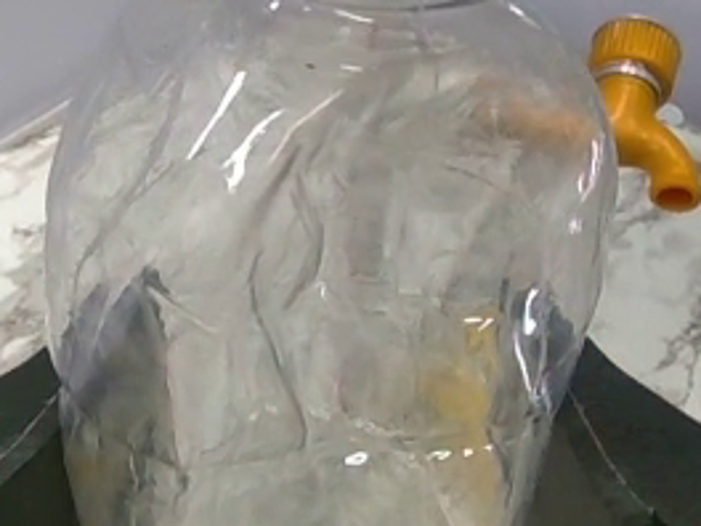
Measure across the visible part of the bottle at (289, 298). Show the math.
Actual span ≈ 5.1 cm
Endpoints: (47, 256), (578, 350)
Span in the image = √((578 − 47)² + (350 − 256)²) = 539 px
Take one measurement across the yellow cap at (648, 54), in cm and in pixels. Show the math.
Actual span ≈ 3.7 cm
Endpoints: (595, 34), (679, 66)
Span in the image = √((679 − 595)² + (66 − 34)²) = 90 px
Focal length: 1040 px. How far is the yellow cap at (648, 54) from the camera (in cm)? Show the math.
Distance = focal length × actual span ÷ span in the image = 1040 × 3.7 ÷ 90 = 42.8 cm
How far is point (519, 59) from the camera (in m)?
0.093
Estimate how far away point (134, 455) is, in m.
0.090
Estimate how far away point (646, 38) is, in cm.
43.2
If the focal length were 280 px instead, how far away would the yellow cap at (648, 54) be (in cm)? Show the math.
Distance = focal length × actual span ÷ span in the image = 280 × 3.7 ÷ 90 = 11.5 cm
